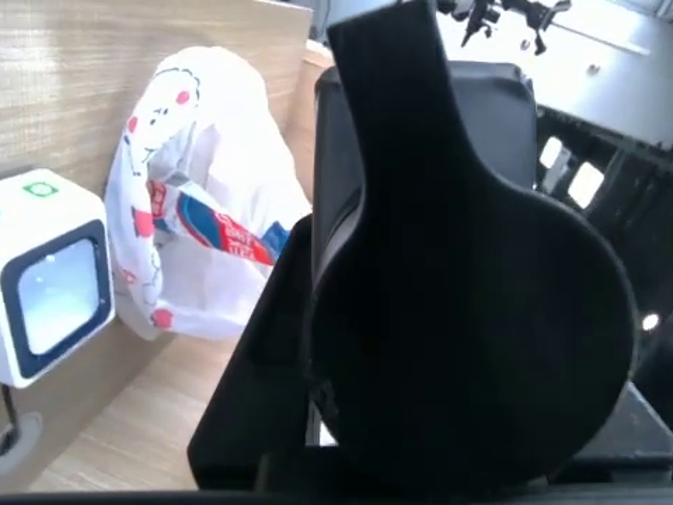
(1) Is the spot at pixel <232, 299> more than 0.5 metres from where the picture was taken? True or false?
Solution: true
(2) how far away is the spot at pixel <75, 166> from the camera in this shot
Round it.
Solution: 37 centimetres
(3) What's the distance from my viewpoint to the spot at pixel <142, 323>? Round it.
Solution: 52 centimetres
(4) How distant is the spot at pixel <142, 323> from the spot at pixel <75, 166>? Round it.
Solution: 21 centimetres
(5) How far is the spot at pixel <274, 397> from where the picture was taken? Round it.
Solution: 8 centimetres
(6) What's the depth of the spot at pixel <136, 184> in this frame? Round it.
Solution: 39 centimetres
